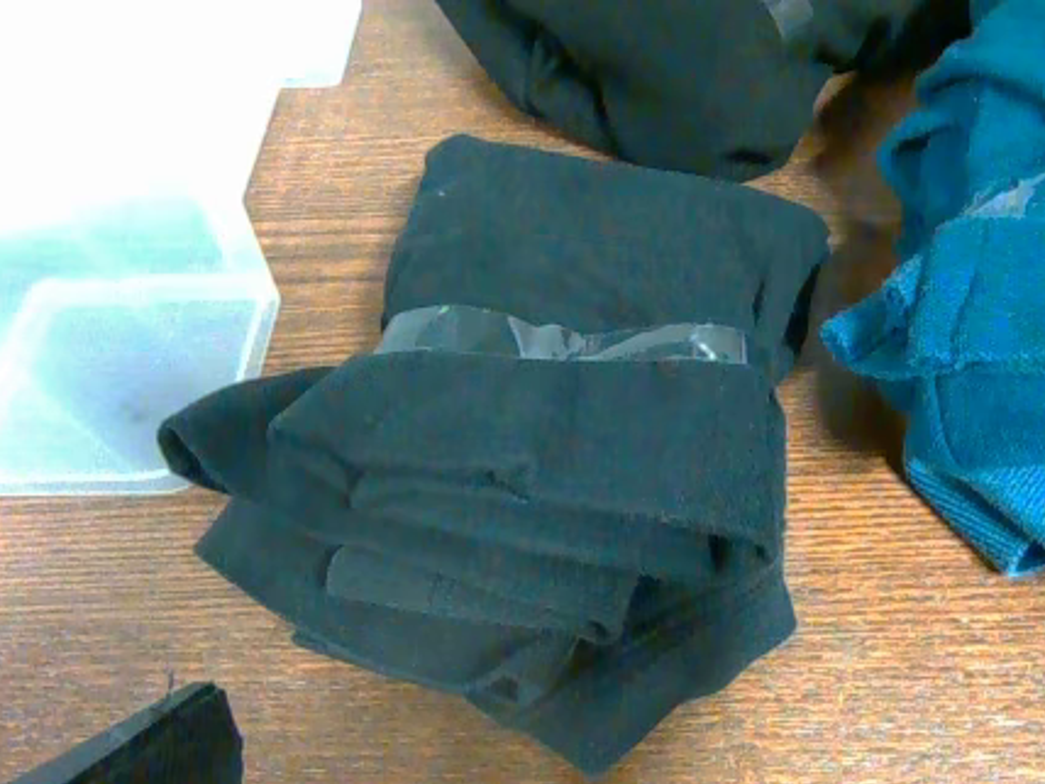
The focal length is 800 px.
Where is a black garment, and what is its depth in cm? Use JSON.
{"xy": [501, 523], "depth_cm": 16.3}
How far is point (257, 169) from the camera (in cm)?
27.8
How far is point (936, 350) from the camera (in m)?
0.171
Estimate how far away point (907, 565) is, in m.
0.196
